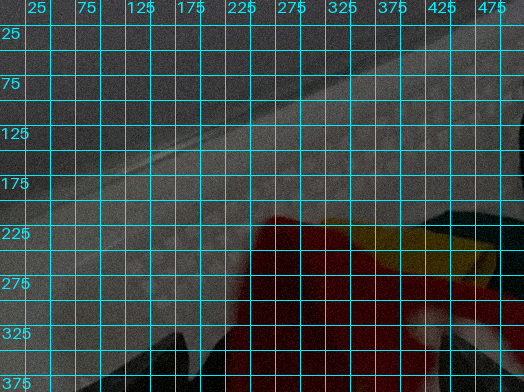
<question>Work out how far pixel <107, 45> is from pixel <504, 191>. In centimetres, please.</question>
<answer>28.7cm</answer>
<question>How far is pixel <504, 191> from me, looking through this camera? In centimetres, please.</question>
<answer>33.1cm</answer>
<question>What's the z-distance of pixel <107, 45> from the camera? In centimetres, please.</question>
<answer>44.5cm</answer>
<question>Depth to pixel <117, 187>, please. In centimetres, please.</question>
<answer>43.4cm</answer>
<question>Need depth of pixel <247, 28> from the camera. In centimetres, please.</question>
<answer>47.1cm</answer>
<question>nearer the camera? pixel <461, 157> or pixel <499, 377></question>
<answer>pixel <499, 377></answer>
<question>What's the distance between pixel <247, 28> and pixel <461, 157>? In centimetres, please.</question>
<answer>21.6cm</answer>
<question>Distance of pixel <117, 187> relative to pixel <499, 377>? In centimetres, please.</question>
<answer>35.7cm</answer>
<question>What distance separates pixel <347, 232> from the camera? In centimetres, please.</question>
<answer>30.0cm</answer>
